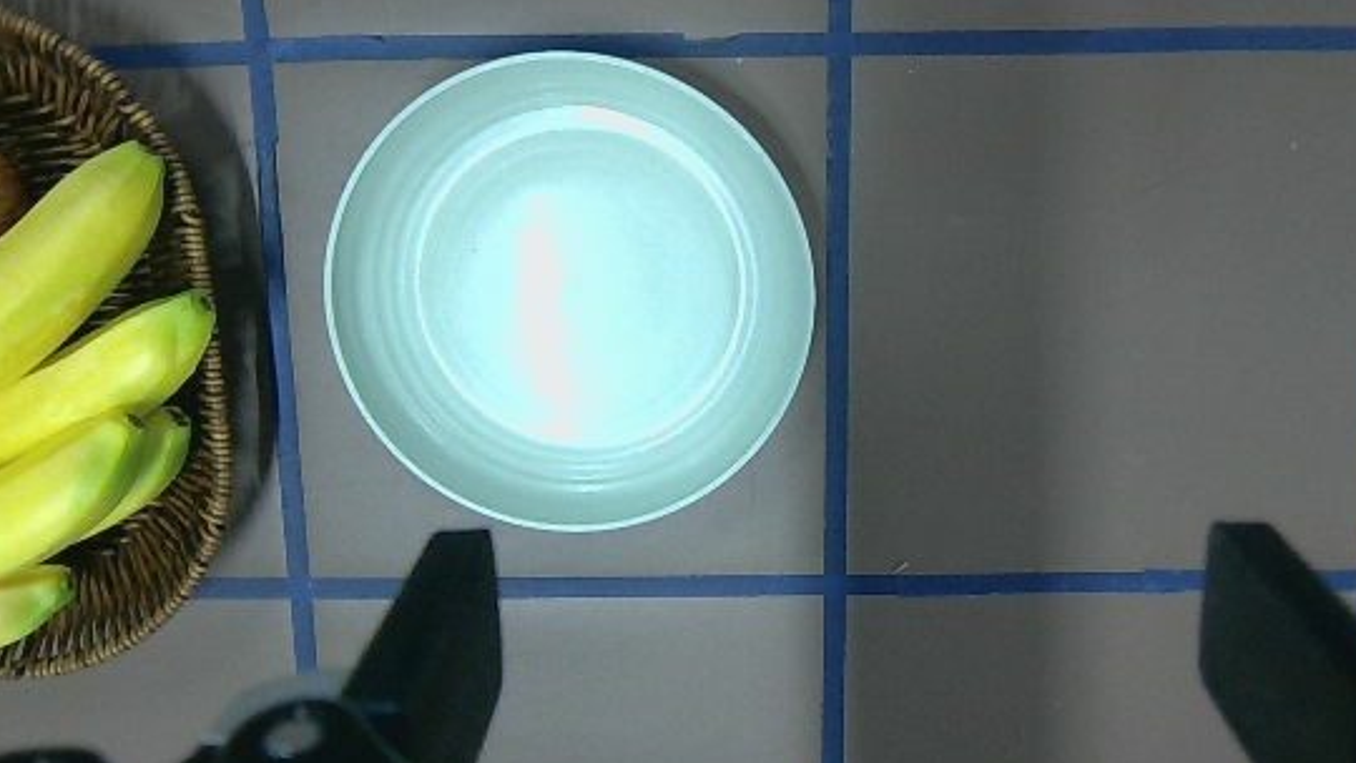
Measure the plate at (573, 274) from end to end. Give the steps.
True span ≈ 19.9 cm
Edges: (325, 292), (814, 292)
Apparent span = 814 - 325 = 489 px
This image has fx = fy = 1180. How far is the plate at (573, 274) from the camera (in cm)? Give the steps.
Distance from the camera = focal length * true span / apparent span = 1180 * 19.9 / 489 = 48.0 cm
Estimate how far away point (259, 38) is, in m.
0.483
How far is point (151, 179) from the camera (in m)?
0.442
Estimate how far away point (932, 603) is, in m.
0.527
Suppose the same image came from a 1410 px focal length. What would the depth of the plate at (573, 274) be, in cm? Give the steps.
Distance from the camera = focal length * true span / apparent span = 1410 * 19.9 / 489 = 57.4 cm
